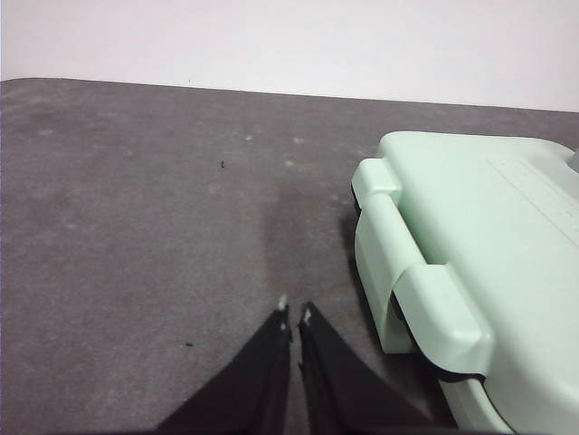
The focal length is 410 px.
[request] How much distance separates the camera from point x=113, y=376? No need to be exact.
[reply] about 9 inches
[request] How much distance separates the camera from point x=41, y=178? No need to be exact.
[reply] about 15 inches
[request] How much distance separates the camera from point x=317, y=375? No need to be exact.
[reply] about 4 inches
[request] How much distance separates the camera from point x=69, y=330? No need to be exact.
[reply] about 10 inches
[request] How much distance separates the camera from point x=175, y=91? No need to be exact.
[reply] about 26 inches
